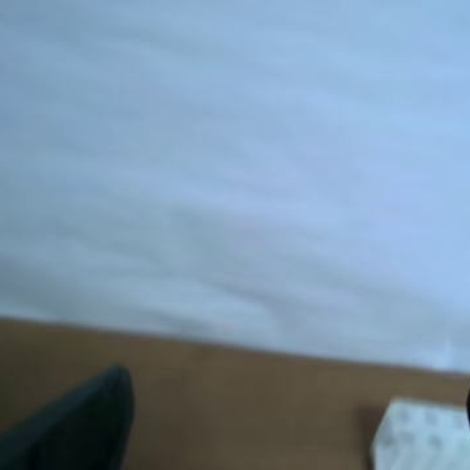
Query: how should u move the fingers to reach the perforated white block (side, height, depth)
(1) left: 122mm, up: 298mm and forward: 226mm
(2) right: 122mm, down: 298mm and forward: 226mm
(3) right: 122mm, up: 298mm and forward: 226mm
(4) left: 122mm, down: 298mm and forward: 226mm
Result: 2
